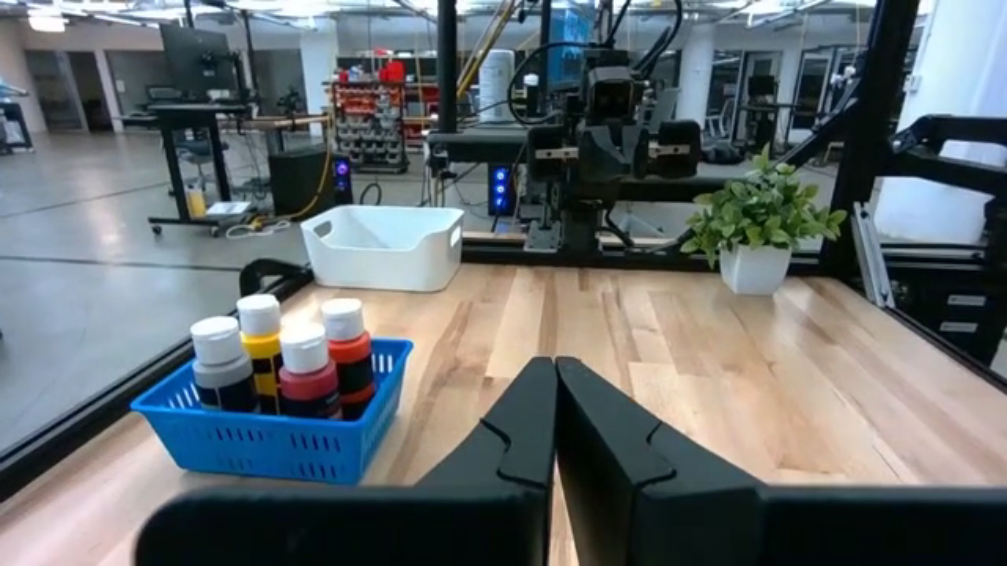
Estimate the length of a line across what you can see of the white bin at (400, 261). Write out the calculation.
Physical size ≈ 19.7 cm
Opposite edges: (306, 244), (460, 251)
Size in pixels = √((460 − 306)² + (251 − 244)²) = 154 px
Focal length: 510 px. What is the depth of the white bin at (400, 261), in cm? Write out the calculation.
Depth = focal length × physical size ÷ size in pixels = 510 × 19.7 ÷ 154 = 65.2 cm
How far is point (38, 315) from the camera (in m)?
2.66
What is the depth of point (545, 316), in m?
0.59
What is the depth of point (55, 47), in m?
4.62
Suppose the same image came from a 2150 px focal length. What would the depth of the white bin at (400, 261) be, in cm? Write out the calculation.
Depth = focal length × physical size ÷ size in pixels = 2150 × 19.7 ÷ 154 = 275.0 cm
